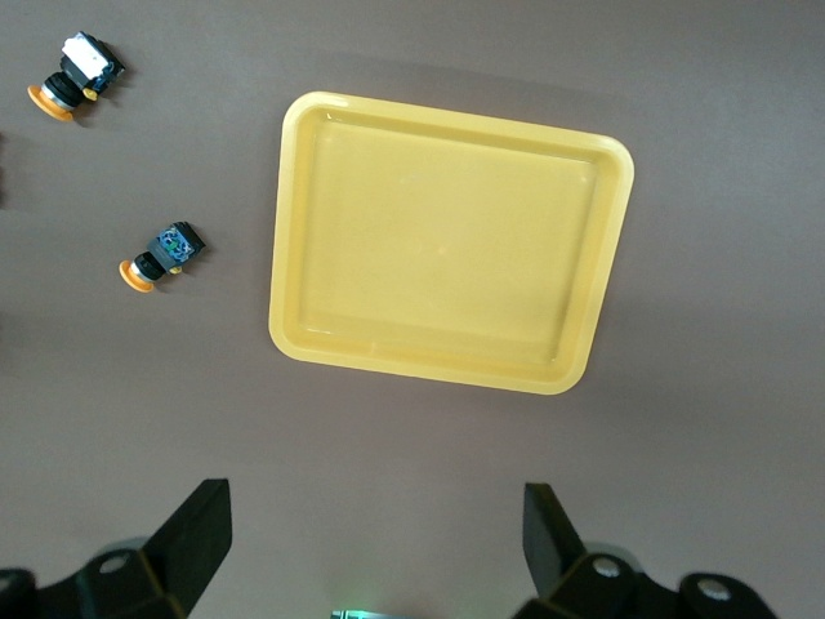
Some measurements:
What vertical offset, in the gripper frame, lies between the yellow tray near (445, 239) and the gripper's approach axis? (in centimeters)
9.3 up
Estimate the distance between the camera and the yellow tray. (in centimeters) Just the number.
51.3
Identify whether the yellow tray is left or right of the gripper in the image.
right
